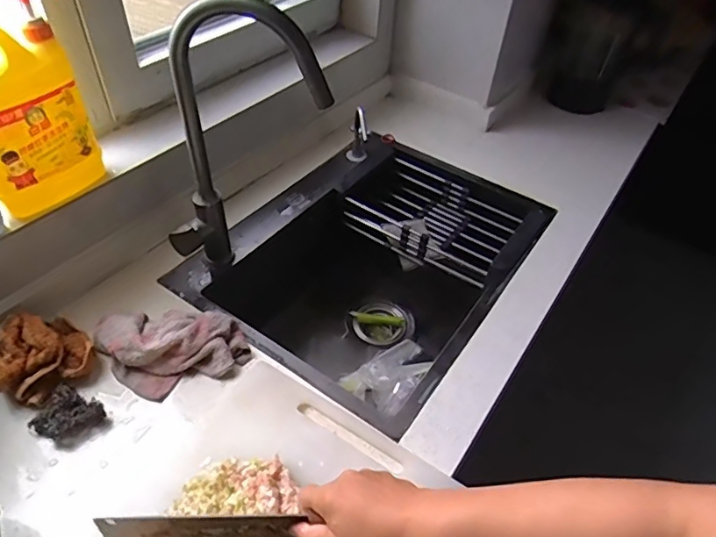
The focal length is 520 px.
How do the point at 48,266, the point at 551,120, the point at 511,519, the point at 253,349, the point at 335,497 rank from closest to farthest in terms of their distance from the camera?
the point at 511,519 < the point at 335,497 < the point at 253,349 < the point at 48,266 < the point at 551,120

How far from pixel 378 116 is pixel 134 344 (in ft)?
3.416

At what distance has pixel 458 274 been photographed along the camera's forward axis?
103.5cm

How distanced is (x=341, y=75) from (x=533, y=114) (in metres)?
0.530

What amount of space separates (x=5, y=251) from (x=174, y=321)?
1.076 feet

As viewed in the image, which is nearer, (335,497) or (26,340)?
(335,497)

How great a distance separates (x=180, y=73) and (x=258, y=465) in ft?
1.635

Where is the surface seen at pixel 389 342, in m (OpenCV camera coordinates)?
(0.068, 0.158, 1.100)

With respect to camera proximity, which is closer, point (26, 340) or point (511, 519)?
point (511, 519)

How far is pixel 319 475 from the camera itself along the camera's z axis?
63.1cm

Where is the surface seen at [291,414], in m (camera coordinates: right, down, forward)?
(-0.087, 0.196, 0.692)

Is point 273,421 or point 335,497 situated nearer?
point 335,497

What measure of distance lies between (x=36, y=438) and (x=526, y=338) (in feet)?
2.307

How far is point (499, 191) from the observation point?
113.8 cm

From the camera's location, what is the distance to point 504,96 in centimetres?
133.0

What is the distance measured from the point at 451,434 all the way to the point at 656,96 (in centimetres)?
118.9

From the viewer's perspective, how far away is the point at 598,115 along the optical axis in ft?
4.519

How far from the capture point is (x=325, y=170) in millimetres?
1163

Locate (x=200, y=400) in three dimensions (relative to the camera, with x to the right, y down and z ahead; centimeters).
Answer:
(-21.3, 18.0, 70.7)

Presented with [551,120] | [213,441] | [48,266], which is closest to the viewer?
[213,441]

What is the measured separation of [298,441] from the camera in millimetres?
664

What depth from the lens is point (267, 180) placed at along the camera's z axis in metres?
1.130

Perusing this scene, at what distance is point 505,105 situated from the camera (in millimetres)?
1345
